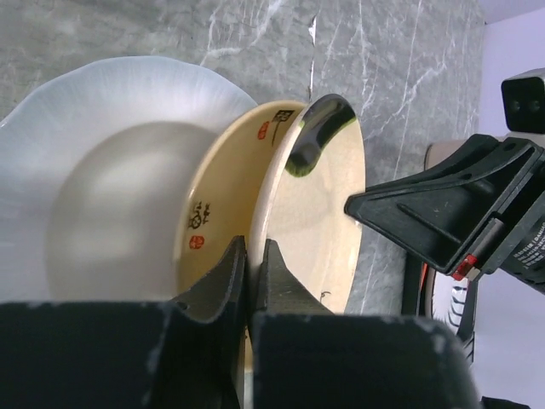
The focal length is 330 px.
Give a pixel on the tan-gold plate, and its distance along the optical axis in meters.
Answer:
(315, 213), 0.207 meters

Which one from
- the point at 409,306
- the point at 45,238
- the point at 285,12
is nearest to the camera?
the point at 45,238

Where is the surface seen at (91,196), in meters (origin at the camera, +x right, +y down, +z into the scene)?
(-0.093, -0.005, 0.171)

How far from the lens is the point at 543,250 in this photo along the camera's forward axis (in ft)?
0.730

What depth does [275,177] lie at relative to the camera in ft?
0.385

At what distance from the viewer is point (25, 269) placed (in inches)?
5.98

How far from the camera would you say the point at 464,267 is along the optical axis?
22.2 cm

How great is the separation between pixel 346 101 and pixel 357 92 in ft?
0.646

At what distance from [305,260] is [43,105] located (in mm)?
159

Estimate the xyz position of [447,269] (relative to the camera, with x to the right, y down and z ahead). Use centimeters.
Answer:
(12.0, 4.3, 22.5)

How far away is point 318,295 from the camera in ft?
0.724

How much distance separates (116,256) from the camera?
0.595ft

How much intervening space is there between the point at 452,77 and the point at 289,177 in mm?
560

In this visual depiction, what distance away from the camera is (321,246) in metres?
0.222

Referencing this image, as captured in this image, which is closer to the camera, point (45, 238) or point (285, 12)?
point (45, 238)

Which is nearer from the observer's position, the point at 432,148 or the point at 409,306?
the point at 409,306

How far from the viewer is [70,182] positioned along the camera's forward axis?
0.163m

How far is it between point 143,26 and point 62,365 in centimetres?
20.1
